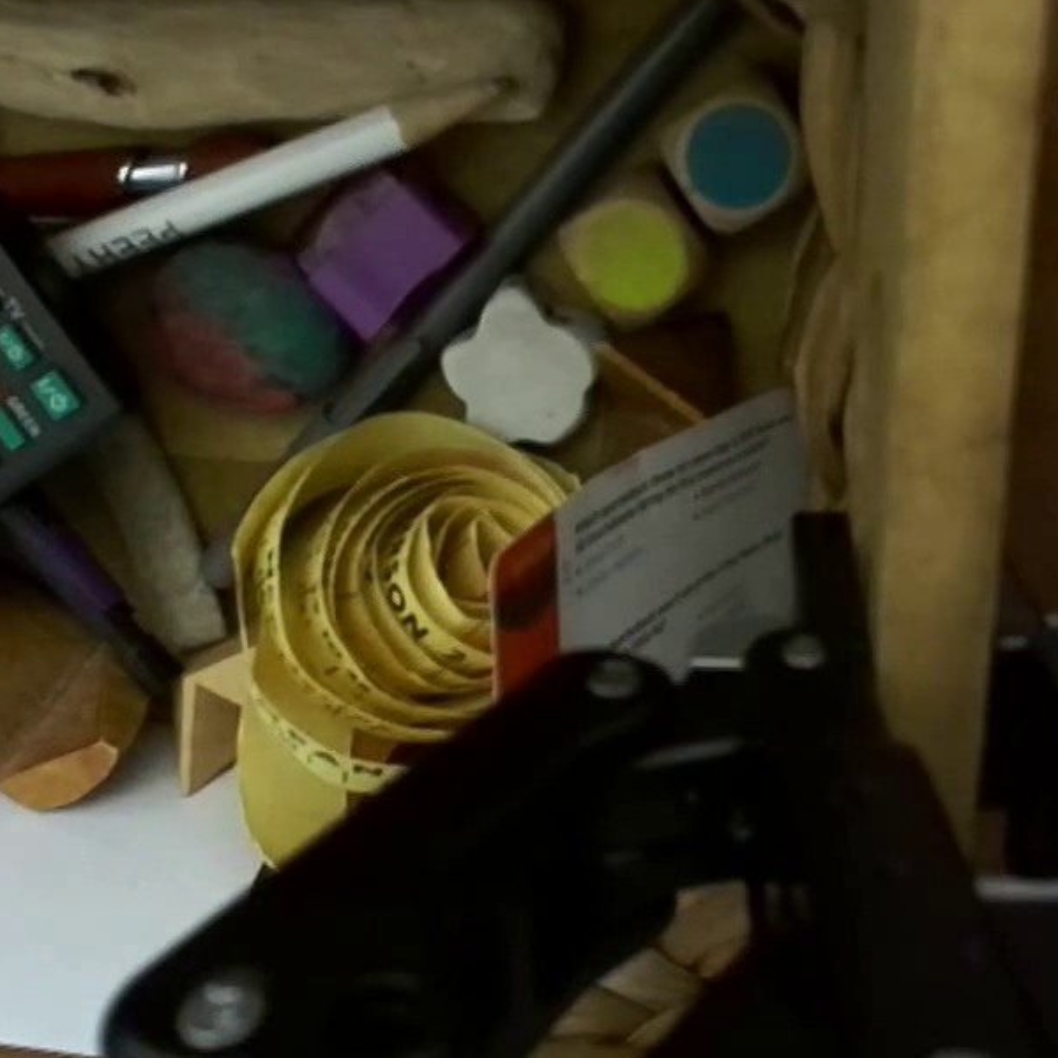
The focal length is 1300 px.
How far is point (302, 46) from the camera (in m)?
0.21
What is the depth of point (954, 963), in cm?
7.8
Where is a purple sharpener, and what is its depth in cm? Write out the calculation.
Pixel: (391, 234)
Opposite edges: (325, 301), (428, 192)
Size in the image = sqrt((428 - 325)**2 + (301 - 192)**2) = 150 px
Physical size ~ 2.5 cm
Distance from the camera = focal length * physical size / size in the image = 1300 * 2.5 / 150 = 21.7 cm
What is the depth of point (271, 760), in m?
0.20
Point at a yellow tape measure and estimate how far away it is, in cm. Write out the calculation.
Pixel: (384, 516)
Opposite edges: (266, 856), (443, 419)
Size in the image = sqrt((443 - 266)**2 + (856 - 419)**2) = 471 px
Physical size ~ 7.2 cm
Distance from the camera = focal length * physical size / size in the image = 1300 * 7.2 / 471 = 19.9 cm
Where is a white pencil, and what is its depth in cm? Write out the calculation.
Pixel: (384, 133)
Opposite edges: (57, 260), (509, 83)
Size in the image = sqrt((509 - 57)**2 + (260 - 83)**2) = 485 px
Physical size ~ 8.2 cm
Distance from the camera = focal length * physical size / size in the image = 1300 * 8.2 / 485 = 22.0 cm
